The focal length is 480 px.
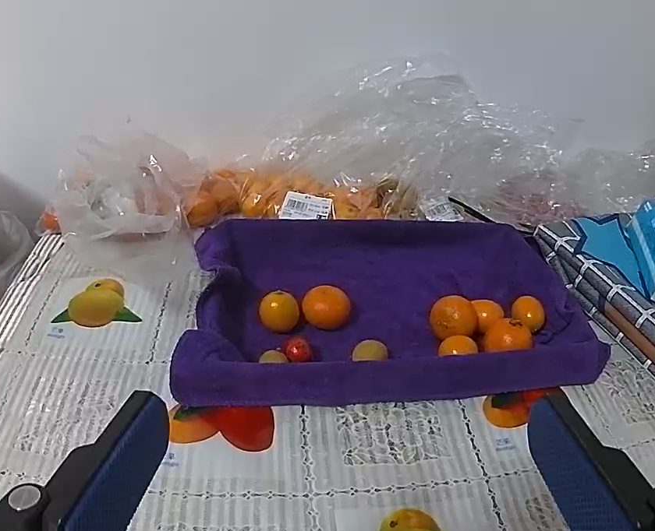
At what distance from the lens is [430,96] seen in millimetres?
588

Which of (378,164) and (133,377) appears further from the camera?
(378,164)

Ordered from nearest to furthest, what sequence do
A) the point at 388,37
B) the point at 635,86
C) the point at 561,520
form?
the point at 561,520, the point at 388,37, the point at 635,86

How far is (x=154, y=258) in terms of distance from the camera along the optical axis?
488 millimetres

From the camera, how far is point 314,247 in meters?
0.51

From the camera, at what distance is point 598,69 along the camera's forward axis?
588mm

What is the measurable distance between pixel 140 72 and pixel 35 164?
215 millimetres

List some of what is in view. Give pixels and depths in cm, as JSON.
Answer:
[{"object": "purple towel-lined tray", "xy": [379, 262], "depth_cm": 50.7}, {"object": "small red fruit", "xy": [298, 348], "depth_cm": 36.8}]

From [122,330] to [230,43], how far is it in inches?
14.47

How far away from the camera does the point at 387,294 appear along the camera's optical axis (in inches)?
18.20

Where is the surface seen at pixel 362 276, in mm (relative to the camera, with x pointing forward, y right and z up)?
(488, 36, -11)

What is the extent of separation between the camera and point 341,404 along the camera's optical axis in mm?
348

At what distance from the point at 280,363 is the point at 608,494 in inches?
11.15

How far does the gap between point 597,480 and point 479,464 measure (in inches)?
10.51

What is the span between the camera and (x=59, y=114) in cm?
55.9

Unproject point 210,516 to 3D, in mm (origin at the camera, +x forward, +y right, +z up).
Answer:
(266, -75, -158)

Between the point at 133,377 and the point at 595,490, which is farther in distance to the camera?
the point at 133,377

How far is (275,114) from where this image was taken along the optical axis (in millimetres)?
596
